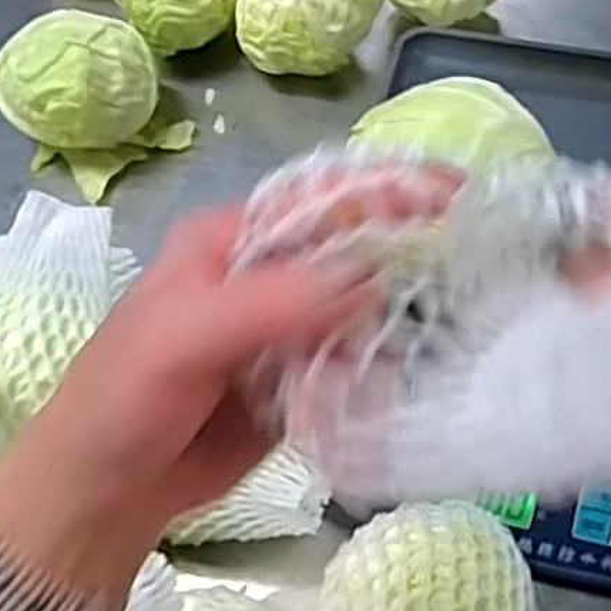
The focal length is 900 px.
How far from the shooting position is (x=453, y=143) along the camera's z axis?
1.553 ft

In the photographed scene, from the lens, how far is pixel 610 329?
19.1 centimetres

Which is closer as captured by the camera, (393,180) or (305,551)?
(393,180)

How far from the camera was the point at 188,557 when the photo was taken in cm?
59.7

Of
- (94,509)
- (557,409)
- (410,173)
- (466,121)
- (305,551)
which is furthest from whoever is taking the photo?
(305,551)

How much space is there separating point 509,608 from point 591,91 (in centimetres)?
35.5

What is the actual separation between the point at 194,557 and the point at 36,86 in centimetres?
36.3

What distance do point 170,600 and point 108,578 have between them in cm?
16.7

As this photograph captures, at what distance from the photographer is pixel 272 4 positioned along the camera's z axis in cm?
72.4

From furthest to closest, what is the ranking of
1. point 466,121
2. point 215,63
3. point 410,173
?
point 215,63
point 466,121
point 410,173

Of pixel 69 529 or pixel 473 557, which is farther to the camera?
pixel 473 557

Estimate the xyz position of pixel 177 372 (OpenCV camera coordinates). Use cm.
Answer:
(-3.3, 1.7, 23.4)

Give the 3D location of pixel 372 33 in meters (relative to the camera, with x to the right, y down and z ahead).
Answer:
(0.059, -0.240, 0.790)

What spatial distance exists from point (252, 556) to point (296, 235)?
40.1 centimetres

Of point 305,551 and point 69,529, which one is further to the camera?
point 305,551

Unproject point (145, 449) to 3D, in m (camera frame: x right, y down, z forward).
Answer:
(-0.044, 0.040, 0.251)

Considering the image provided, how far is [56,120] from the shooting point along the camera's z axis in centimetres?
69.1

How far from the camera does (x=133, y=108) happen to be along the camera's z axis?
715 mm

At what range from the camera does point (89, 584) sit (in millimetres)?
272

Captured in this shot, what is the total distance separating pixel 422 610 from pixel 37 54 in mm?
480

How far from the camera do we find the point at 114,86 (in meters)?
0.695

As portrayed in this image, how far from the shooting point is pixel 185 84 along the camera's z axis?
79.2 centimetres

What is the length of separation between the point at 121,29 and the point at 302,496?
1.334ft
